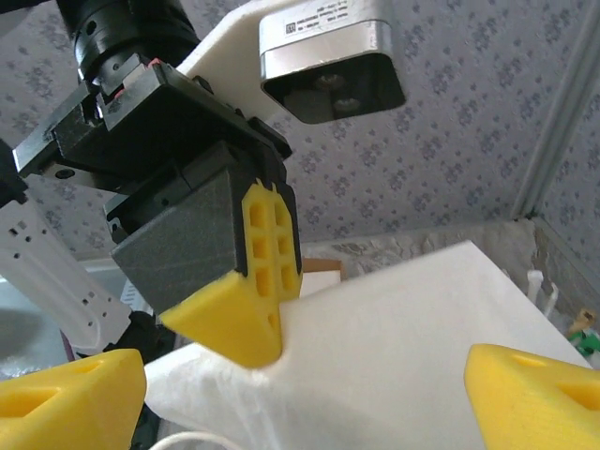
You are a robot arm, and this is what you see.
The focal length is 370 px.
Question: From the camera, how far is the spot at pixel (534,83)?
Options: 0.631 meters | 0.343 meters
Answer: 0.631 meters

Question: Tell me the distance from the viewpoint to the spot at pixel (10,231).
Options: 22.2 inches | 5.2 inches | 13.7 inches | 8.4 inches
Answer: 13.7 inches

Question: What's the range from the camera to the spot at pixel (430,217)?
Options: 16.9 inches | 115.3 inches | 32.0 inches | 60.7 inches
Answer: 32.0 inches

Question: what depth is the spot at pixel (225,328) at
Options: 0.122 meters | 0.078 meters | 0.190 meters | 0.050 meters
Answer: 0.122 meters

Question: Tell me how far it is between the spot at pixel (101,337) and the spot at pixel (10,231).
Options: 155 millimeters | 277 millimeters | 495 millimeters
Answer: 155 millimeters

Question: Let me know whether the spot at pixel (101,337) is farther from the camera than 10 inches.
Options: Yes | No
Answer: Yes

